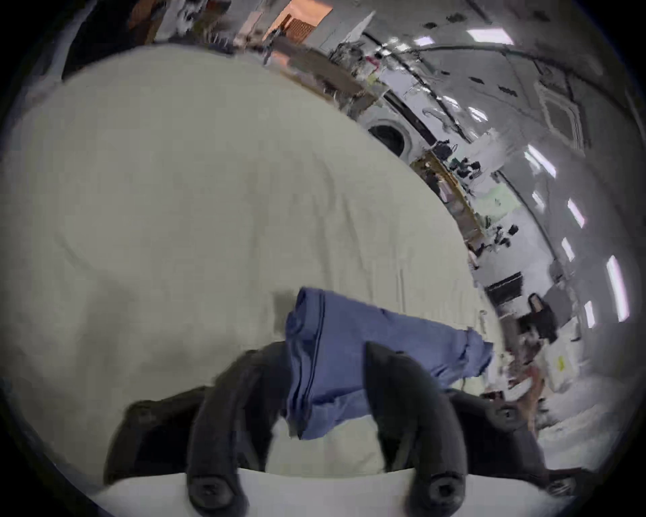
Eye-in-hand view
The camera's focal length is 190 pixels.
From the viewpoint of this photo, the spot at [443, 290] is 46.7 cm away.
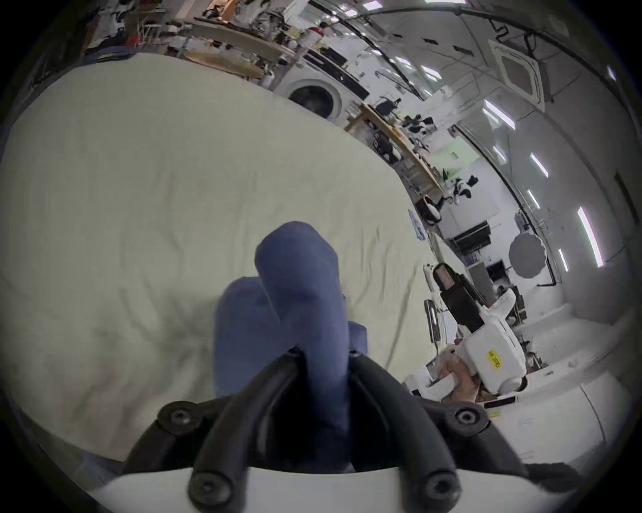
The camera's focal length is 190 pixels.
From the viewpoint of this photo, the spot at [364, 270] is 46.1 cm away.
